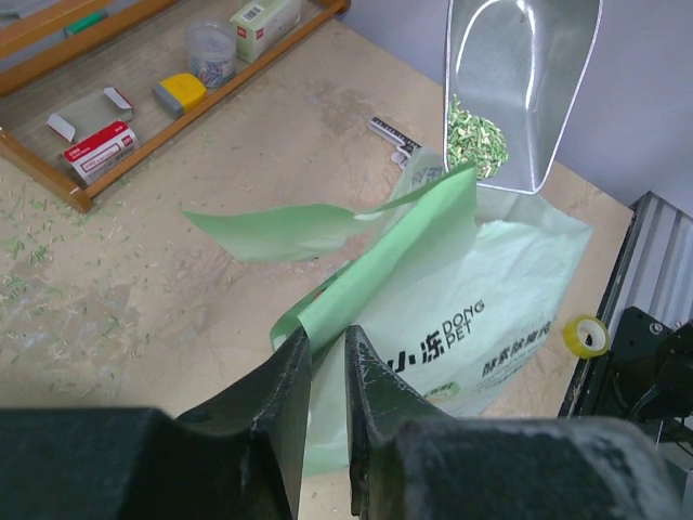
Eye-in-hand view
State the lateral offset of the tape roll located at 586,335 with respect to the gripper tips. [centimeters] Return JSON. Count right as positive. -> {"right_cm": 28.3}
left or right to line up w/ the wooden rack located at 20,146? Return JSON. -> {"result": "left"}
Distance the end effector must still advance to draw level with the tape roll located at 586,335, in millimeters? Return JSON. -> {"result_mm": 183}
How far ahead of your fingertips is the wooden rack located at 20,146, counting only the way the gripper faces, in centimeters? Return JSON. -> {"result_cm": 27.7}
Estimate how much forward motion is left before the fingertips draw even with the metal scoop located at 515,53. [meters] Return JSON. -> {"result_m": 0.177}
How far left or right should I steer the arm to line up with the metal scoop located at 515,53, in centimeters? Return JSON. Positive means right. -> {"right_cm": 10.7}
